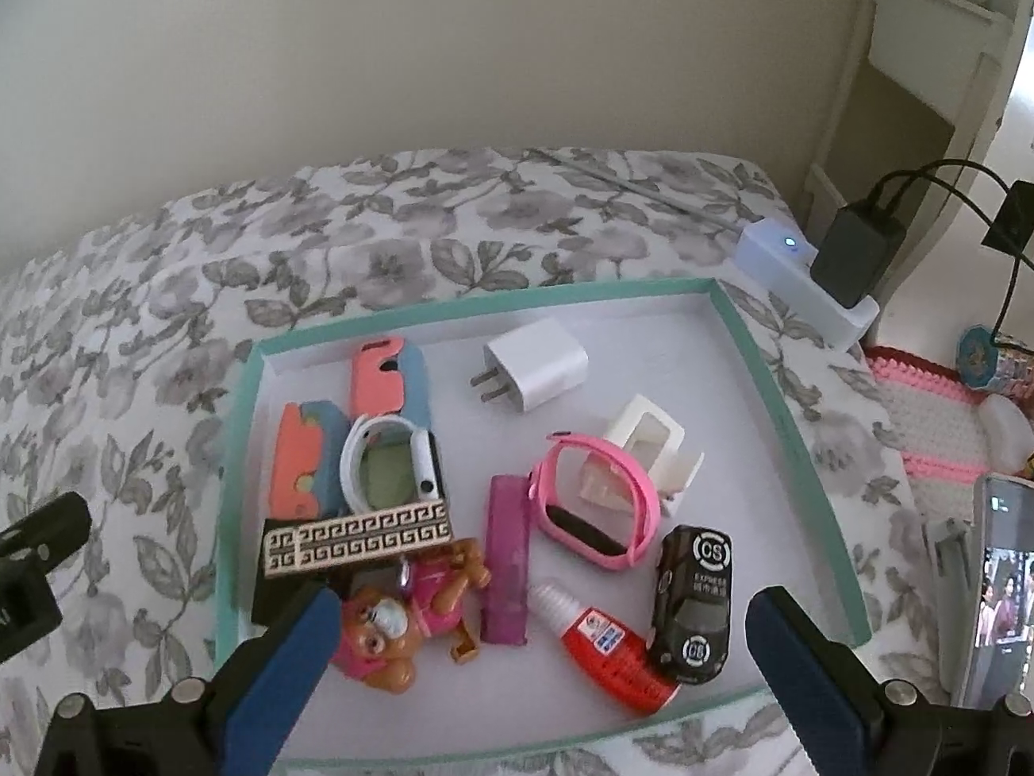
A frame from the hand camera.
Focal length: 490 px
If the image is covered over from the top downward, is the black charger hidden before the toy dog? Yes.
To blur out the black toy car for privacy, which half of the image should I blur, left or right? Right.
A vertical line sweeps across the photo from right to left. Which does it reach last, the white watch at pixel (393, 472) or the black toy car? The white watch.
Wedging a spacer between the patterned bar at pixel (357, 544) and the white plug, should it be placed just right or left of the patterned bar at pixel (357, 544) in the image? Right.
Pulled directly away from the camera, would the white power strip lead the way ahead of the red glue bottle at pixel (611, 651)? Yes.
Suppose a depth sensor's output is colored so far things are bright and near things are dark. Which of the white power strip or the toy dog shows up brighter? The white power strip.
